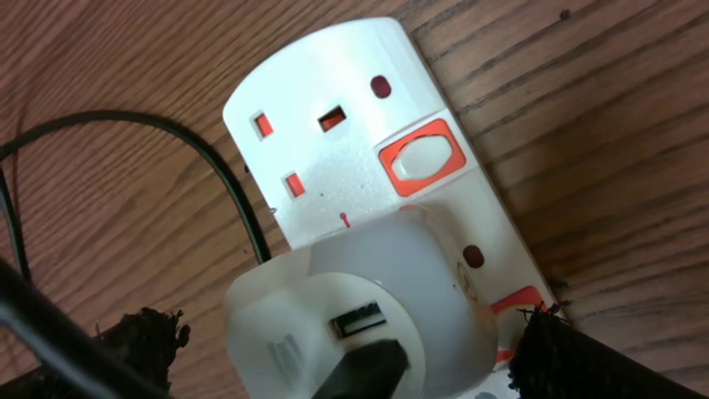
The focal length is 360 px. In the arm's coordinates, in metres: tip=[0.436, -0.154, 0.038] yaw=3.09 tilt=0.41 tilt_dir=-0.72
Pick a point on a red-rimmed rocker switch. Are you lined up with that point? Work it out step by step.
Red-rimmed rocker switch: pixel (420, 157)
Where the gripper would land: (350, 330)
Error right in the picture ≈ 0.014 m
Error up in the picture ≈ 0.045 m
Picture right, in the arm's axes = (cos(yaw), sin(yaw)) = (cos(3.09), sin(3.09)) = (-0.999, 0.052)
Picture up, in the arm's axes = (-sin(yaw), cos(yaw)) = (-0.052, -0.999)
Move = error right × picture right + error up × picture up = 0.014 × (-0.999, 0.052) + 0.045 × (-0.052, -0.999) = (-0.016, -0.044) m
New position = tip + move = (0.436, -0.154) + (-0.016, -0.044) = (0.420, -0.198) m
Distance to move = √((-0.016)² + (-0.044)²) = 0.047 m
Lined up (within 0.02 m)? 0.047 ≥ 0.02, so no
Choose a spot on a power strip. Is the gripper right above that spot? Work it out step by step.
Power strip: pixel (334, 78)
Where the gripper would land: (350, 330)
Error right in the picture ≈ -0.012 m
Error up in the picture ≈ 0.067 m
Picture right, in the arm's axes = (cos(yaw), sin(yaw)) = (cos(3.09), sin(3.09)) = (-0.999, 0.052)
Picture up, in the arm's axes = (-sin(yaw), cos(yaw)) = (-0.052, -0.999)
Move = error right × picture right + error up × picture up = -0.012 × (-0.999, 0.052) + 0.067 × (-0.052, -0.999) = (0.009, -0.068) m
New position = tip + move = (0.436, -0.154) + (0.009, -0.068) = (0.445, -0.222) m
Distance to move = √(0.009² + (-0.068)²) = 0.069 m
Lined up (within 0.02 m)? 0.069 ≥ 0.02, so no
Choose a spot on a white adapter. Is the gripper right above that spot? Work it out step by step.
White adapter: pixel (366, 278)
Where the gripper would land: (350, 330)
Error right in the picture ≈ 0.009 m
Error up in the picture ≈ 0.021 m
Picture right, in the arm's axes = (cos(yaw), sin(yaw)) = (cos(3.09), sin(3.09)) = (-0.999, 0.052)
Picture up, in the arm's axes = (-sin(yaw), cos(yaw)) = (-0.052, -0.999)
Move = error right × picture right + error up × picture up = 0.009 × (-0.999, 0.052) + 0.021 × (-0.052, -0.999) = (-0.010, -0.021) m
New position = tip + move = (0.436, -0.154) + (-0.010, -0.021) = (0.426, -0.175) m
Distance to move = √((-0.010)² + (-0.021)²) = 0.023 m
Lined up (within 0.02 m)? 0.023 ≥ 0.02, so no
